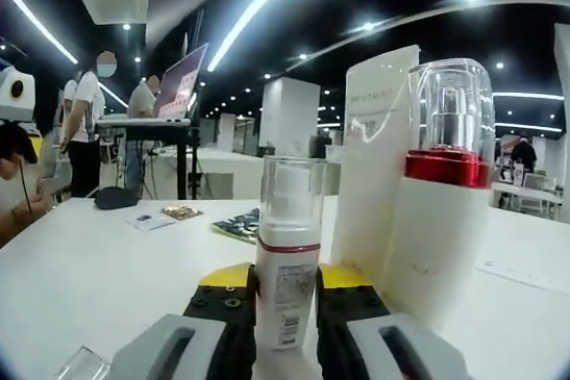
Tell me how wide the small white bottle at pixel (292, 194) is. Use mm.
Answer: roughly 29 mm
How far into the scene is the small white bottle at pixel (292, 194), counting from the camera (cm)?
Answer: roughly 10 cm
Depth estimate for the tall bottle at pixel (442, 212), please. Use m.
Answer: roughly 0.06 m
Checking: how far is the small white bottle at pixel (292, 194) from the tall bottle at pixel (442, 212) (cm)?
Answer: roughly 6 cm
